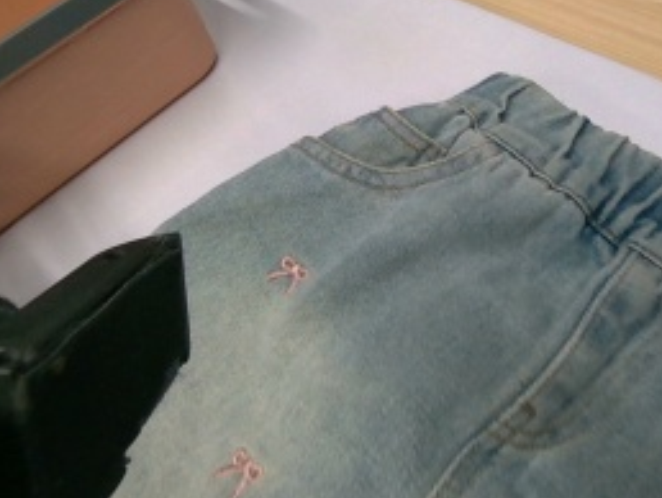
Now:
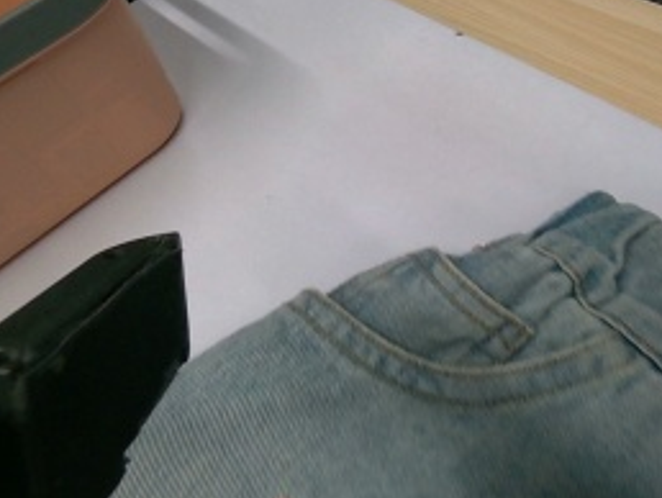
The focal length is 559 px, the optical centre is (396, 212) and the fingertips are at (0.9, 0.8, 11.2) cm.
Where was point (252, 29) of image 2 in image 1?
out of view
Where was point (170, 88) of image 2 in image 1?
[208, 36]
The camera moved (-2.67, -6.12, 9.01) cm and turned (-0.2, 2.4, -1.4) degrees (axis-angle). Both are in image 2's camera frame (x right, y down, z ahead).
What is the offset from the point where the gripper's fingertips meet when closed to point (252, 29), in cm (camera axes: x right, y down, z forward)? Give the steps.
In image 1: out of view, so can't triangulate
Estimated depth ≈ 31.7 cm
Right of the camera = (x − centre x) × depth / focal length = (252 − 396) × 31.7 / 559 = -8.2 cm
Down from the camera = (y − centre y) × depth / focal length = (29 − 212) × 31.7 / 559 = -10.4 cm
Offset = (right, down, depth) − fingertips = (-8.2, -10.4, 31.7) − (0.9, 0.8, 11.2) = (-9.1, -11.2, 20.5) cm
Would closing now pinch that exact spot? no
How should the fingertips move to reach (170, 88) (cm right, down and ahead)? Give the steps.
In image 1: (208, 36)
Lens distortion: small
Corrected for the turn = (208, 36) rotated by (0.2, -2.4, 1.4) degrees = (186, 26)
Disparity in y = 26 − 88 = -62 px
Pixels from centre = 26 − 212 = -186 px
Depth = (focal length × move down − pixels from centre × move ahead) / disparity = (559 × (-6.12) − (-186) × 9.01) / (-62) = (-3421.08 − (-1675.86)) / (-62) = -1745.22 / (-62) = 28.1 cm
Right of the camera = (x − centre x) × depth / focal length = (170 − 396) × 28.1 / 559 = -11.4 cm
Down from the camera = (y − centre y) × depth / focal length = (88 − 212) × 28.1 / 559 = -6.2 cm
Offset = (right, down, depth) − fingertips = (-11.4, -6.2, 28.1) − (0.9, 0.8, 11.2) = (-12.3, -7.0, 16.9) cm
Would closing now pinch that exact spot? no
